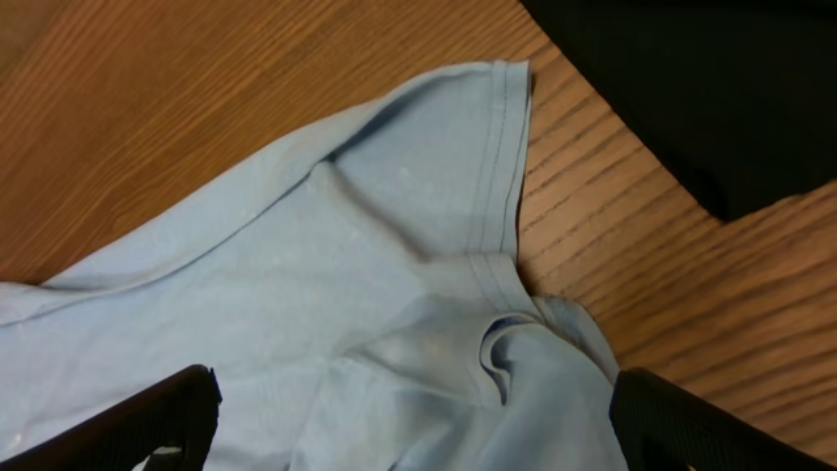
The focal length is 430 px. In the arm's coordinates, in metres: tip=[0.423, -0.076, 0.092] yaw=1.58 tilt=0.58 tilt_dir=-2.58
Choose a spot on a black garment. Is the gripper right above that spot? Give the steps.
Black garment: at (710, 72)
Going straight down, the gripper lands at: (482, 328)
Offset right in the image: about 0.088 m
Offset up in the image: about 0.101 m
Image right, in the arm's axes = (cos(yaw), sin(yaw)) = (cos(1.58), sin(1.58)) = (-0.009, 1.000)
Image up, in the arm's axes = (-sin(yaw), cos(yaw)) = (-1.000, -0.009)
Move = offset right * image right + offset up * image up = 0.088 * (-0.009, 1.000) + 0.101 * (-1.000, -0.009) = (-0.102, 0.087) m
Goal = tip + move = (0.423, -0.076) + (-0.102, 0.087) = (0.321, 0.011) m
Length of the move = sqrt((-0.102)^2 + 0.087^2) = 0.134 m
Lined up (within 0.02 m)? 0.134 >= 0.02, so no
